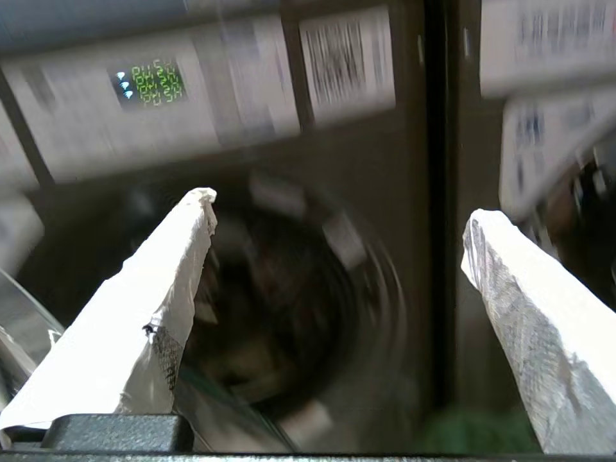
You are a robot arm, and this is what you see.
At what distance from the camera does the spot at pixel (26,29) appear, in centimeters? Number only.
38.4
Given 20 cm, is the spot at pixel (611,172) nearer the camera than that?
no
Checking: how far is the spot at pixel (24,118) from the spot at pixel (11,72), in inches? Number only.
1.7
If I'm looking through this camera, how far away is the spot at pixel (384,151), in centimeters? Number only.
51.4
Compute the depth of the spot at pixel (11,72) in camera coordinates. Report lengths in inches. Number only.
15.6
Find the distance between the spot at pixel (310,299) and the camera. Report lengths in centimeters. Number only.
61.6
